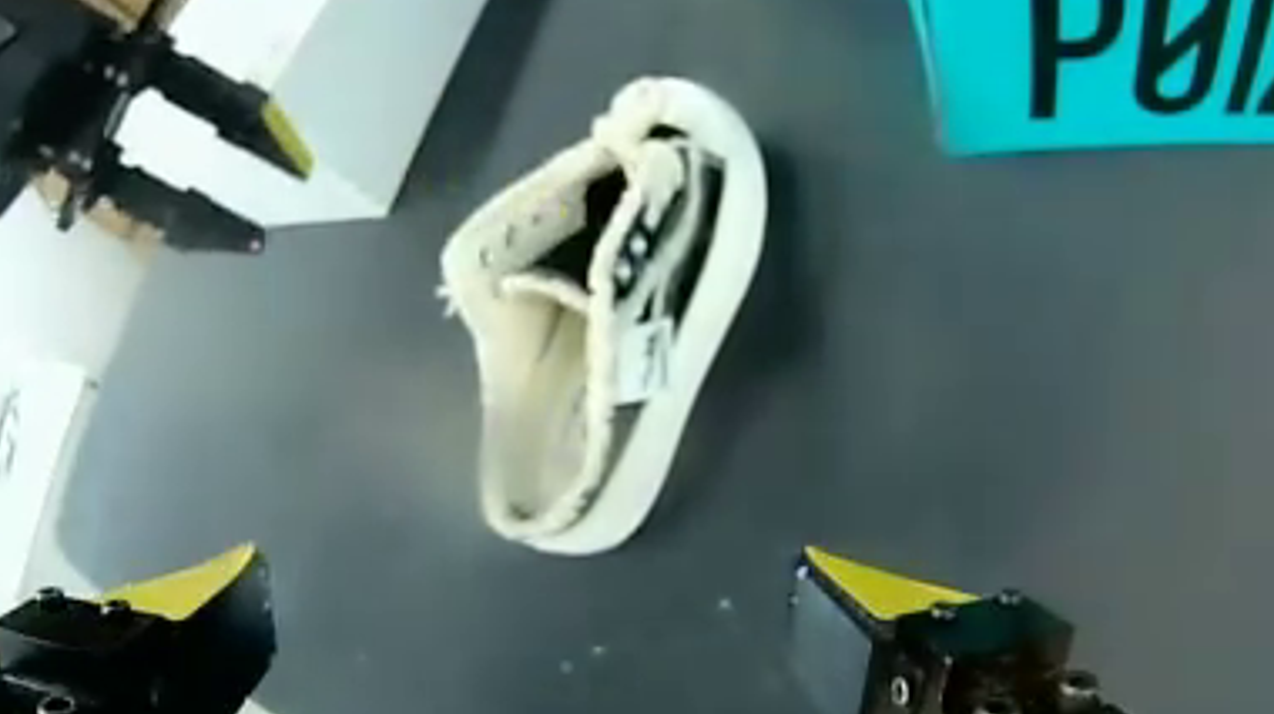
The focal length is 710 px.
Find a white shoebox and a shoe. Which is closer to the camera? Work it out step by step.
White shoebox: at (350, 8), depth ≈ 49.0 cm
Shoe: at (595, 283), depth ≈ 28.6 cm
Compare the depths: 28.6 < 49.0
Answer: shoe
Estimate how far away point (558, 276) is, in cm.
33.2
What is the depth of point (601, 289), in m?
0.285
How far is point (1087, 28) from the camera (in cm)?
21.8
